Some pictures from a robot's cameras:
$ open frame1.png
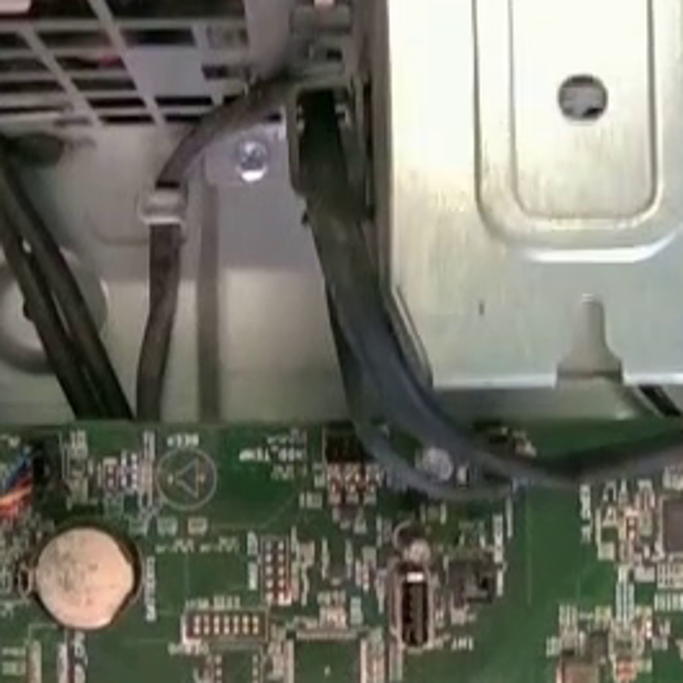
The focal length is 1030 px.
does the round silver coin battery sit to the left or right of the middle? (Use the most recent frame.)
left

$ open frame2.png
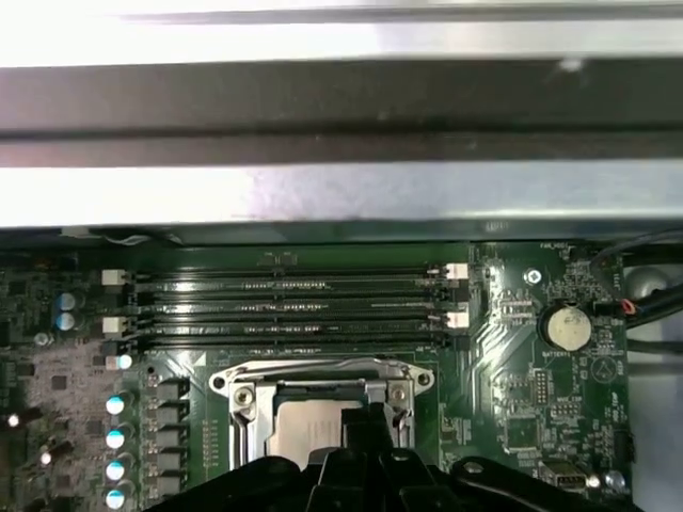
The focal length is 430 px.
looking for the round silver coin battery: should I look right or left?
right

